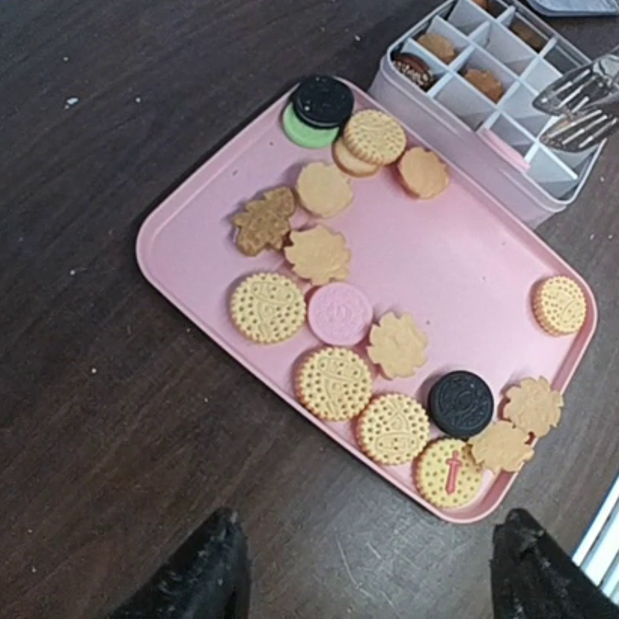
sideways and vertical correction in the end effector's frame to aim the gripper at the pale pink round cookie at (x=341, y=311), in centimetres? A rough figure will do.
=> 2 cm left / 7 cm down
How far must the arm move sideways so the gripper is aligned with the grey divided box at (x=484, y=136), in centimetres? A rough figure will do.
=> 9 cm right
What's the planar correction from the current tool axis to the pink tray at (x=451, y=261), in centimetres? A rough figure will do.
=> 6 cm right / 6 cm down
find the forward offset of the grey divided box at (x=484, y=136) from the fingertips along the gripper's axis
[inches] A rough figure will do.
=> 13 in
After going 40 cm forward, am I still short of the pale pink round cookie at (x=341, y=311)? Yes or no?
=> no
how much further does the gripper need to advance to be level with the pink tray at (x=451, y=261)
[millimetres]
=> 282 mm
